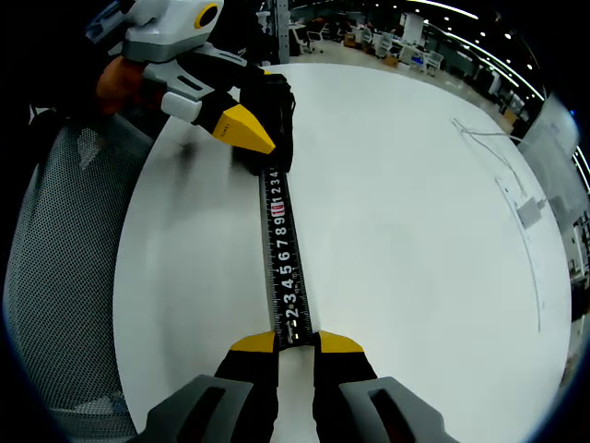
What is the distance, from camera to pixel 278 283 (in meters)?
0.120

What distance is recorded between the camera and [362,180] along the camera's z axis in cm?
16.8

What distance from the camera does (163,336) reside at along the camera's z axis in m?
0.113

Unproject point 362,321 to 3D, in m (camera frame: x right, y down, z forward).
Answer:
(0.045, 0.060, 0.121)

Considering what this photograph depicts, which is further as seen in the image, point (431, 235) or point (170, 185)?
point (170, 185)

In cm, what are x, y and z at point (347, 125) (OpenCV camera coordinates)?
(5.8, -12.9, 20.1)

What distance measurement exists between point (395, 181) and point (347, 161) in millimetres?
52

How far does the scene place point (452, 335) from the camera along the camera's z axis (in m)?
0.109

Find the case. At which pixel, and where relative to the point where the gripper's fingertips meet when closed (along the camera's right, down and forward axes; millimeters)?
(272, 120), offset (-27, -164, 27)

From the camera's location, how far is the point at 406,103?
24.0 cm

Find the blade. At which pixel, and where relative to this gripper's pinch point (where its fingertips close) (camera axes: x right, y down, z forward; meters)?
[284,268], offset (-0.013, -0.040, 0.001)

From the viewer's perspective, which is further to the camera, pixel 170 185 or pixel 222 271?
pixel 170 185

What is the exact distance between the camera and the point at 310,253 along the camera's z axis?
0.141 meters

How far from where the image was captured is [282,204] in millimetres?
153

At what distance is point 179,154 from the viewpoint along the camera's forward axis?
0.206 meters

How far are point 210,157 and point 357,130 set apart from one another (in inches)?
6.80

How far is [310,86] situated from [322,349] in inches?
13.46

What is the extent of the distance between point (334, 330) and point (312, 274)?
0.043m

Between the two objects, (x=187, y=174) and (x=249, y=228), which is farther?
(x=187, y=174)
